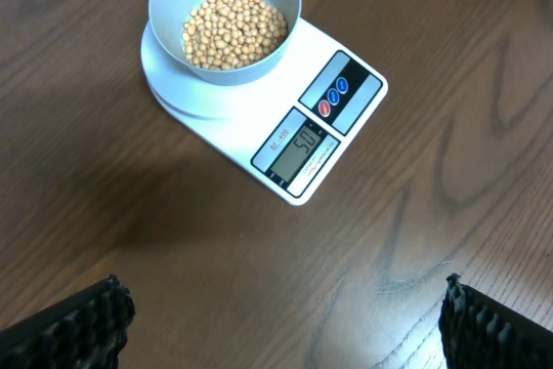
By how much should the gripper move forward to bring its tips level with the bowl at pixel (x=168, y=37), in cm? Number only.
22
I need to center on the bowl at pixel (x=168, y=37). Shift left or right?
left
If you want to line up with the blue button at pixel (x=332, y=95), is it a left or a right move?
right
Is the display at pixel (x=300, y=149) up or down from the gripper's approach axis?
down
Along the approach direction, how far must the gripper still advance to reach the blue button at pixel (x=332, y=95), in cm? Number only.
25
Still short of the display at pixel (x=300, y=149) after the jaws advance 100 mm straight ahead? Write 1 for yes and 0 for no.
1
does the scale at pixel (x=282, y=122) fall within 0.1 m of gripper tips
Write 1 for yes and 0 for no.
0
